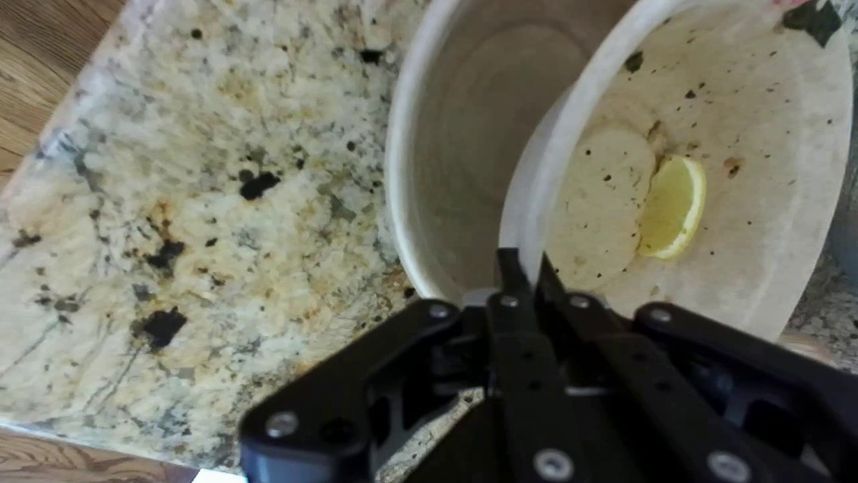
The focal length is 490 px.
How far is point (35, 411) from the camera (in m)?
0.212
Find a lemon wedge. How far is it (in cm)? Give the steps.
Pixel: (672, 206)
Edges: (658, 258), (689, 157)
Apparent span = sqrt((689 - 658)^2 + (258 - 157)^2) = 106 px
Real span: about 5.3 cm
Depth = focal length * real span / apparent span = 490 * 5.3 / 106 = 24.5 cm
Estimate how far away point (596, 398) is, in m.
0.096
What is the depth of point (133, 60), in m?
0.184
